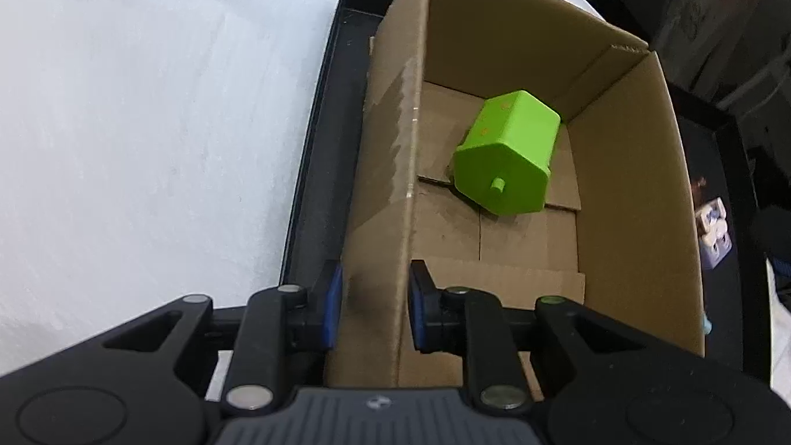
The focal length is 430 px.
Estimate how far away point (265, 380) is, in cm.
6.4
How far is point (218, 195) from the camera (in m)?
0.205
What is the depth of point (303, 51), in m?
0.255
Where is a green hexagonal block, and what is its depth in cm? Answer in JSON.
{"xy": [507, 161], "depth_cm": 20.1}
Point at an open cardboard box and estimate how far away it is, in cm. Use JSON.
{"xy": [638, 175], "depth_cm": 20.0}
